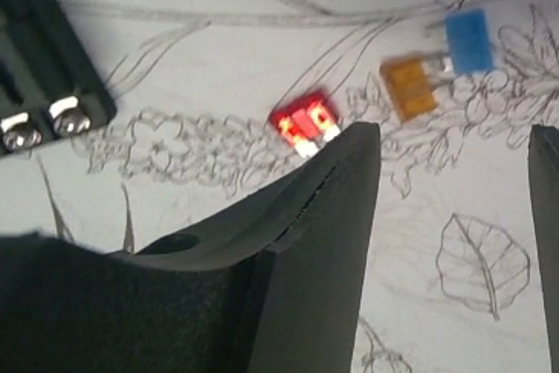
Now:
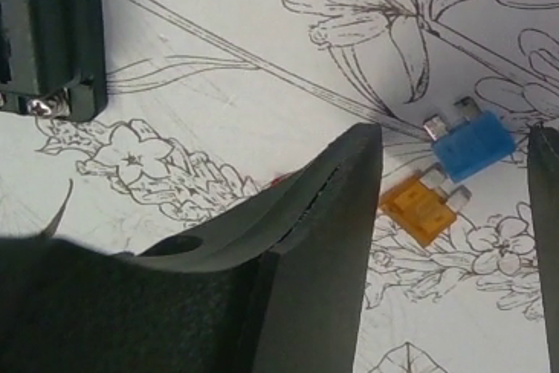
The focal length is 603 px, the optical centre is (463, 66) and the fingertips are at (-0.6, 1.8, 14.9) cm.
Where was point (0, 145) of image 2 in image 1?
[59, 179]
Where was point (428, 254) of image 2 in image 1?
[424, 124]
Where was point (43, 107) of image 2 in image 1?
[70, 126]
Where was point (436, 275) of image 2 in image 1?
[442, 141]
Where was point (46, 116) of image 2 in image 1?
[76, 135]
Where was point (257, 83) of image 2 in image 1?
[215, 37]
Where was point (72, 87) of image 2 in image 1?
[79, 98]
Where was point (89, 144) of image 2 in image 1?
[120, 149]
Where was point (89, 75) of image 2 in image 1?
[87, 85]
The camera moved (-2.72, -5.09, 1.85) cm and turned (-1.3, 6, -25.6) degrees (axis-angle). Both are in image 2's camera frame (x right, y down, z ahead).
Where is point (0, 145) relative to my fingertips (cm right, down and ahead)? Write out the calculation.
In image 1: (59, 179)
Lens distortion: small
Corrected for the turn = (59, 179) rotated by (1.3, -6, 25.6) degrees = (-45, -41)
Shift in y = -41 − 145 = -186 px
Pixels from centre = -41 − 66 = -107 px
Depth = (focal length × move down − pixels from centre × move ahead) ÷ shift = (603 × (-5.09) − (-107) × 1.85) ÷ (-186) = (-3069.27 − (-197.95)) ÷ (-186) = -2871.32 ÷ (-186) = 15.4 cm
Right of the camera ≈ -12.0 cm
Down from the camera ≈ 2.1 cm
From the fingertips = (right, down, depth) − fingertips = (-12.0, 2.1, 15.4) − (-0.6, 1.8, 14.9) = (-11.4, 0.3, 0.5) cm
Between the fingers? no
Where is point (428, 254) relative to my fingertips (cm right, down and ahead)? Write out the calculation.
In image 1: (424, 124)
Lens distortion: small
Corrected for the turn = (424, 124) rotated by (1.3, -6, 25.6) degrees = (344, 75)
Shift in y = 75 − 254 = -179 px
Pixels from centre = 75 − 66 = 9 px
Depth = (focal length × move down − pixels from centre × move ahead) ÷ shift = (603 × (-5.09) − 9 × 1.85) ÷ (-179) = (-3069.27 − 16.65) ÷ (-179) = -3085.92 ÷ (-179) = 17.2 cm
Right of the camera = (x − centre x) × depth ÷ focal length = (428 − 463) × 17.2 ÷ 603 = -1.0 cm
Down from the camera = (y − centre y) × depth ÷ focal length = (254 − 66) × 17.2 ÷ 603 = 5.4 cm
From the fingertips = (right, down, depth) − fingertips = (-1.0, 5.4, 17.2) − (-0.6, 1.8, 14.9) = (-0.4, 3.6, 2.3) cm
Between the fingers? no
